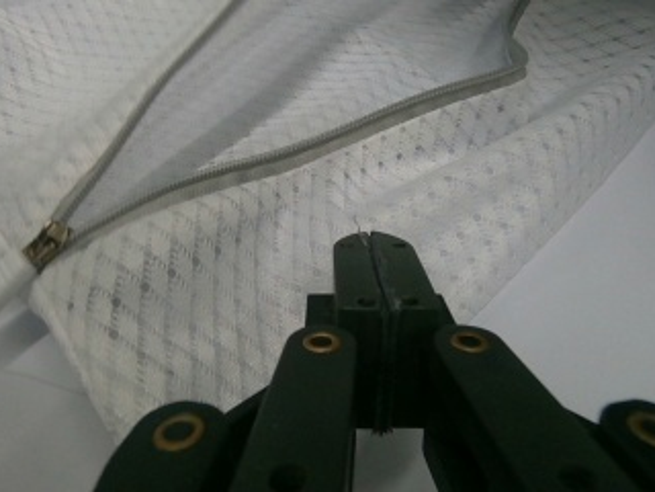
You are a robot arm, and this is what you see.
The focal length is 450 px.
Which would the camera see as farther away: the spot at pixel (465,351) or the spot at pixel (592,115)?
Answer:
the spot at pixel (592,115)
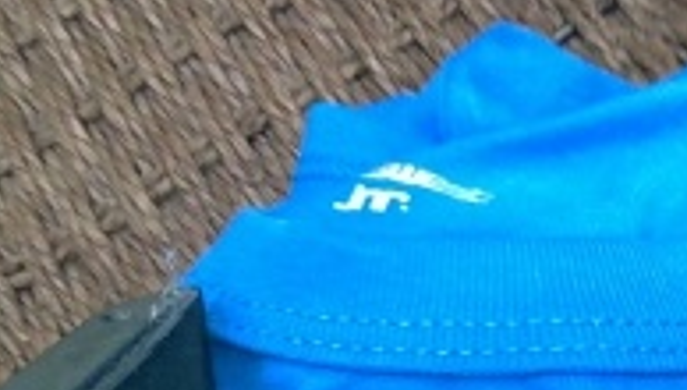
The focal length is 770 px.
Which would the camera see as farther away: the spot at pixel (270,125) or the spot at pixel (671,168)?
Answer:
the spot at pixel (270,125)
